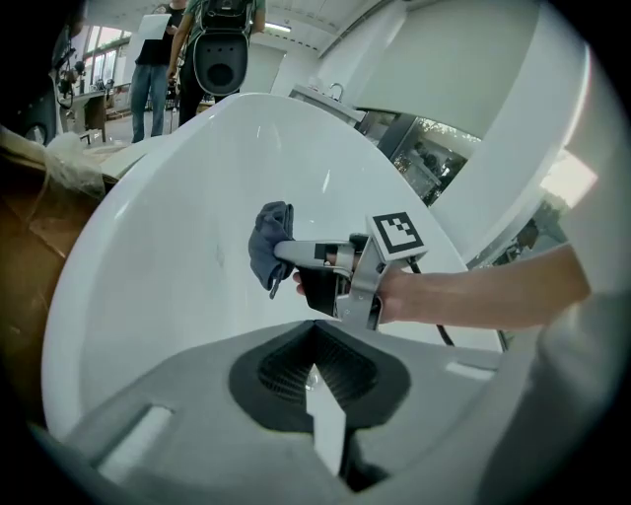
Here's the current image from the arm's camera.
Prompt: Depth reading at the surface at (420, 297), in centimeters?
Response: Its depth is about 14.5cm.

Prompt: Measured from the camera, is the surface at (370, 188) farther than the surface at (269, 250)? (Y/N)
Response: Y

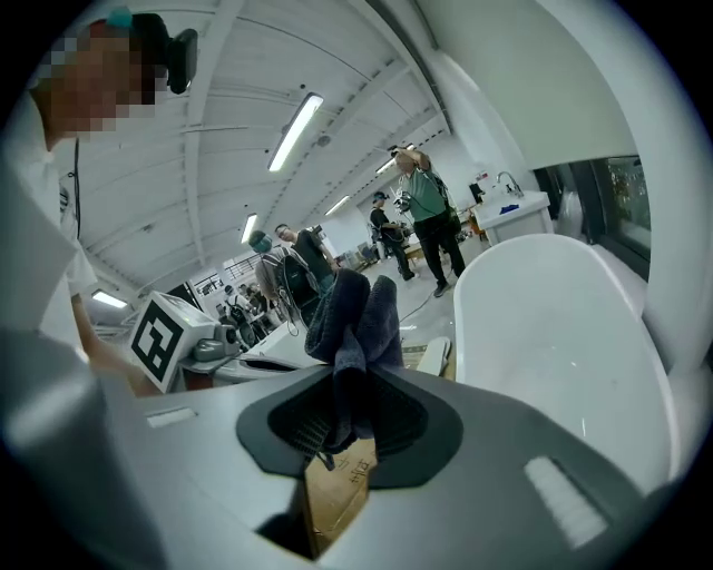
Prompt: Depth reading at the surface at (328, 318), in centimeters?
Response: Its depth is about 10.8cm.

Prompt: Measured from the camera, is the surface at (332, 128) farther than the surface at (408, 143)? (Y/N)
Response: N

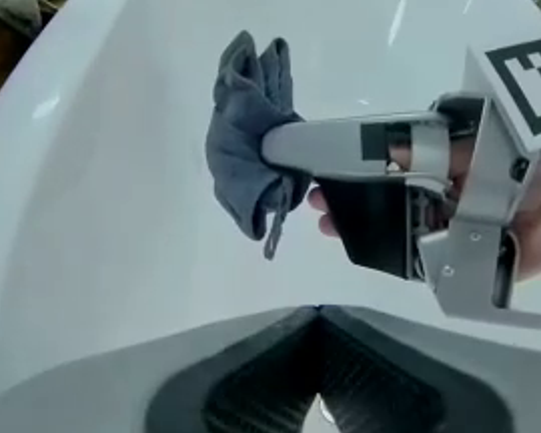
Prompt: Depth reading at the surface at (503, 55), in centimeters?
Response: Its depth is about 10.9cm.

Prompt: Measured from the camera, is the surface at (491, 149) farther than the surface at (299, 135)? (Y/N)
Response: N

